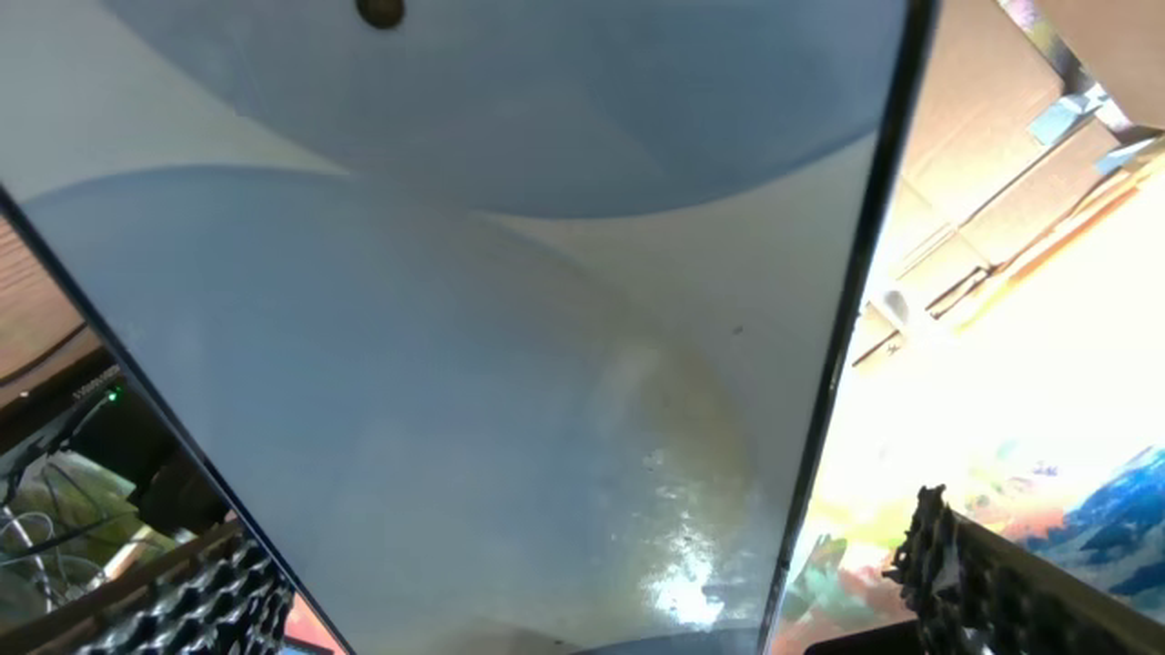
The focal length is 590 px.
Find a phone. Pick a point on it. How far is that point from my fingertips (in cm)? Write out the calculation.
Where the fingertips would meet: pixel (578, 537), depth ≈ 9.5 cm
Phone: pixel (450, 237), depth ≈ 5.9 cm
Ahead = object depth − fingertip depth = 5.9 − 9.5 = -3.6 cm
Right of the fingertips ≈ -1.2 cm
Down from the fingertips ≈ -4.3 cm
Distance = √(ahead² + right² + down²) = √((-3.6)² + (-1.2)² + (-4.3)²) = 5.7 cm
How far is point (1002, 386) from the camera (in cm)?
100.1
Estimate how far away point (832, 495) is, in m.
1.213
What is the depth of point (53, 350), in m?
0.409
